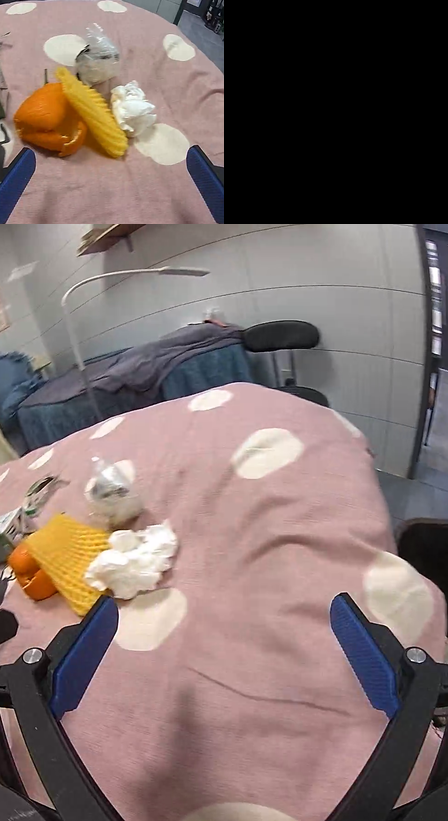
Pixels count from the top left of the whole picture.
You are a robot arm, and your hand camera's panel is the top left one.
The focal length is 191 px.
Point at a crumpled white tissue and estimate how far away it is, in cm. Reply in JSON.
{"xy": [133, 108], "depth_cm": 20.4}
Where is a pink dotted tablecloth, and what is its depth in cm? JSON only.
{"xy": [99, 211], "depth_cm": 12.9}
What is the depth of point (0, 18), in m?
0.312
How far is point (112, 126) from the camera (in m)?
0.184
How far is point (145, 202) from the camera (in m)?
0.142
